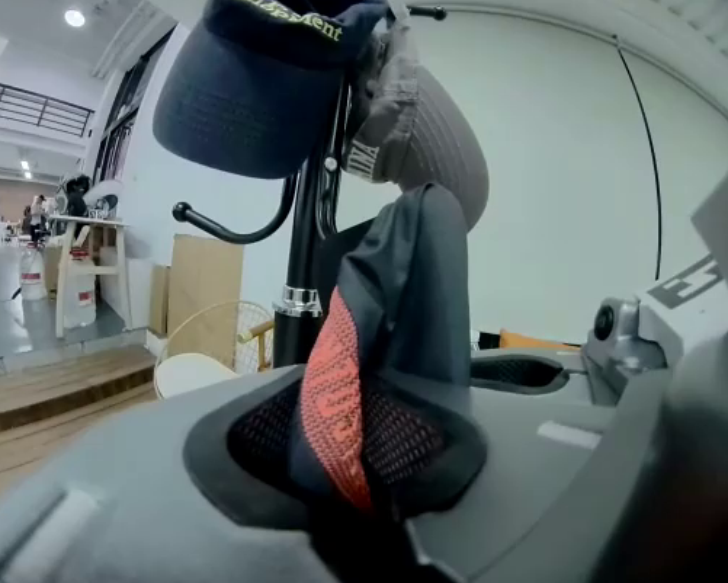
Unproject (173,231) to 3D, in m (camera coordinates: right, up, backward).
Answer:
(-1.227, 0.355, -1.069)

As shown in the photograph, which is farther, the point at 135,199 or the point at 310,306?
the point at 135,199

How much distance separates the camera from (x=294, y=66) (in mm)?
84

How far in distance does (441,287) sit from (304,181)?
140 mm

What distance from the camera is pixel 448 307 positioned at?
96mm

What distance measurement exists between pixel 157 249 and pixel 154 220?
23.6cm

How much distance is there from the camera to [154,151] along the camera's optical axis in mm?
1089

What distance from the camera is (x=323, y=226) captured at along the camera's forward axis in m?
0.174

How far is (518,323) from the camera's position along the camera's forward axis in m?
0.840

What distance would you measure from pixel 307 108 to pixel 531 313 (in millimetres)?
1045

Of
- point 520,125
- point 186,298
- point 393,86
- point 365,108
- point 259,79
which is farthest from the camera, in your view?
point 186,298

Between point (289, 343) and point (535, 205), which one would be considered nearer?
point (289, 343)

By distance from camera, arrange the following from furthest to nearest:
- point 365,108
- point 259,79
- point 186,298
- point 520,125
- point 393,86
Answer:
point 186,298 → point 520,125 → point 365,108 → point 393,86 → point 259,79

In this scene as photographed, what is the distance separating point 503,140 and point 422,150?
102.2 cm

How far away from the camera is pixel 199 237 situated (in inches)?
39.69

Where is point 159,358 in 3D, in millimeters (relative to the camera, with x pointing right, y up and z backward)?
(-1300, -490, -1060)

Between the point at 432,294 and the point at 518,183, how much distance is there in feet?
3.399

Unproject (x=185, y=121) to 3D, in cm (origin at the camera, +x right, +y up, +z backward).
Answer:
(-9.9, 9.4, -7.6)

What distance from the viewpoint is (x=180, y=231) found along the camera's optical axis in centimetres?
104.5

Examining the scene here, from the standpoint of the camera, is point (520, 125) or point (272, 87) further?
point (520, 125)

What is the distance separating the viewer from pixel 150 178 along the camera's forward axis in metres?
1.111

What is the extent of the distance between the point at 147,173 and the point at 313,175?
7.048 feet

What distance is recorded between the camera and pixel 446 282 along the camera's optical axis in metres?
0.095
